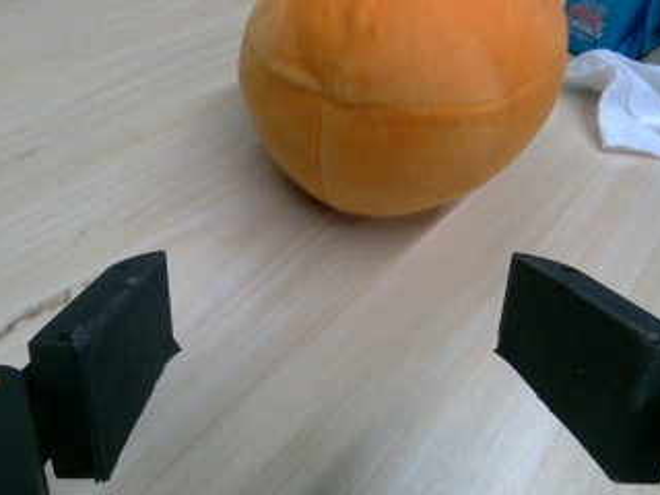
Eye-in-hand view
What's the camera depth reading for point (339, 176)?
0.156 metres
which of the plush @ (397, 93) and point (572, 118) does the camera see from farther away
point (572, 118)
Report the depth value at point (151, 203).
0.193 metres
I need to know if point (97, 262) is closer than 0.11 metres to the camera.
no
Point (81, 207) is how far from the camera?
0.186 metres
Which one's nearer, point (440, 425) or point (652, 172)?
point (440, 425)
Calculate the distance from point (440, 425) to the plush @ (397, 93).
0.110 metres
